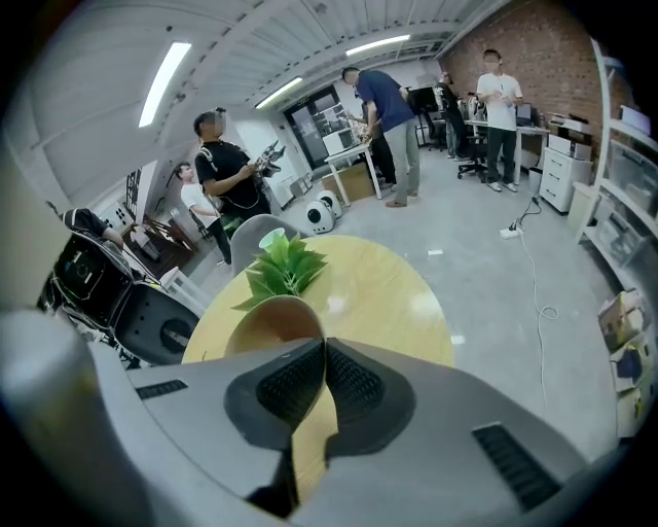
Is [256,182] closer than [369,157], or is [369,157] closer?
[256,182]

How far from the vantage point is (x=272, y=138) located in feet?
11.61

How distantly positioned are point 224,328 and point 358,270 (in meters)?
0.34

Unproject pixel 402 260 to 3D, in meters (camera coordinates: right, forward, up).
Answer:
(0.132, 0.255, 0.002)

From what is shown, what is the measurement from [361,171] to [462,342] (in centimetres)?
225.3

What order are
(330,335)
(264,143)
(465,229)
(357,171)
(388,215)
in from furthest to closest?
(264,143)
(357,171)
(388,215)
(465,229)
(330,335)

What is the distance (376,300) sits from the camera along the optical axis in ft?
0.74

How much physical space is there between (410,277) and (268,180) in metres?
4.04

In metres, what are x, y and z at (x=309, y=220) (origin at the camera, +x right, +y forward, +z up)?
(-0.211, 1.906, 0.516)

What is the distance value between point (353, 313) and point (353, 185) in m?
2.34

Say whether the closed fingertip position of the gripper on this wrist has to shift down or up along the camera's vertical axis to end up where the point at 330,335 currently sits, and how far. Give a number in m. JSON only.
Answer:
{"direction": "down", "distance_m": 0.054}

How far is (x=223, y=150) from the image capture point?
3.010 feet

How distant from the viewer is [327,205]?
185.6 cm

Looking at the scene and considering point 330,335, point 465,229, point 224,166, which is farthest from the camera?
point 465,229

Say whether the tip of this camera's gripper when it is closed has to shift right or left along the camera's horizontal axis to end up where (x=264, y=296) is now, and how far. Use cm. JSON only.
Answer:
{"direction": "left", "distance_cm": 9.9}

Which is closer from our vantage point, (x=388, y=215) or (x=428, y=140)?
(x=388, y=215)

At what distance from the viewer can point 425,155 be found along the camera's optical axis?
2.97 m

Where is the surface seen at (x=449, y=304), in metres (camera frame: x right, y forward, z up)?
(0.746, 0.785, -0.256)

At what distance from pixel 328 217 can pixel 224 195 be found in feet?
3.71

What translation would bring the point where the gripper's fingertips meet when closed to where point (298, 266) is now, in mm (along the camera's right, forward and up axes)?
(-44, 174, 46)

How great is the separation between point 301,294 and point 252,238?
1.764ft

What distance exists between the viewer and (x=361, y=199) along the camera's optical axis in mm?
2311

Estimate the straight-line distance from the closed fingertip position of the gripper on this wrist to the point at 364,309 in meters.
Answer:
0.13

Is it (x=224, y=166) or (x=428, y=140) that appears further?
(x=428, y=140)

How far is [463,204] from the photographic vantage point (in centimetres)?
133.5

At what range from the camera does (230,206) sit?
112.7cm

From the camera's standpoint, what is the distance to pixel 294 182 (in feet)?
12.95
